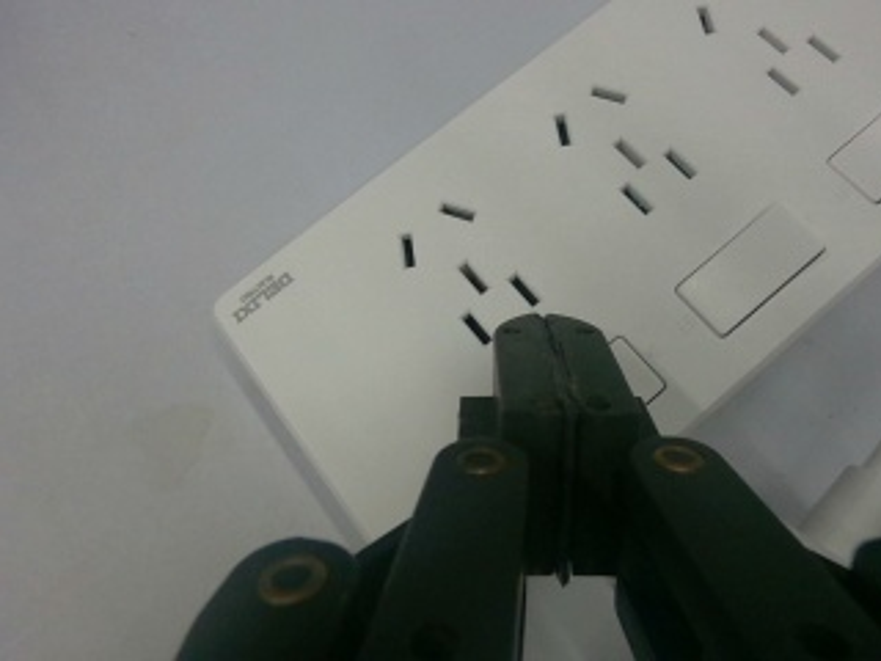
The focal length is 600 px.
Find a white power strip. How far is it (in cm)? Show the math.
Pixel: (695, 172)
Edge pixels: (540, 57), (767, 359)
Size in pixels = √((767 − 540)² + (359 − 57)²) = 378 px
Physical size ≈ 8.6 cm
Depth = focal length × physical size ÷ size in pixels = 600 × 8.6 ÷ 378 = 13.7 cm
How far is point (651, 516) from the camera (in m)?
0.07
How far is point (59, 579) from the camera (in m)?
0.14
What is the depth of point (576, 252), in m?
0.13
